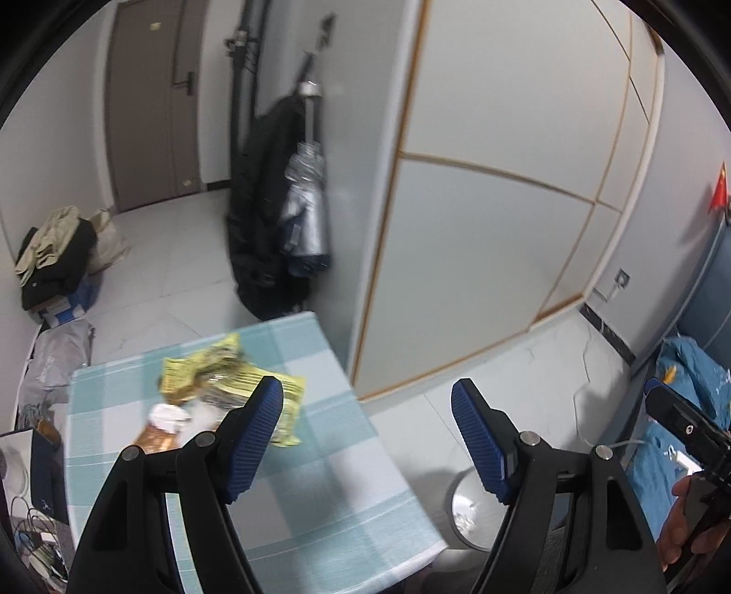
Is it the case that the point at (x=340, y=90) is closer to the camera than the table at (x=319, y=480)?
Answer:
no
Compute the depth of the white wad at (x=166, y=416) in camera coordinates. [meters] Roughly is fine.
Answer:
0.25 meters
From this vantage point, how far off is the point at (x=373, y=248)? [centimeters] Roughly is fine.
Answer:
37 centimeters
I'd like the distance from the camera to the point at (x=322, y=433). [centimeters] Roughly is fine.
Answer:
30 centimeters
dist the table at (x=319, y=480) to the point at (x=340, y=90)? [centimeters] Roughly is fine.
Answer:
50 centimeters
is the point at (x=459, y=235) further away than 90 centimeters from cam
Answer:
no
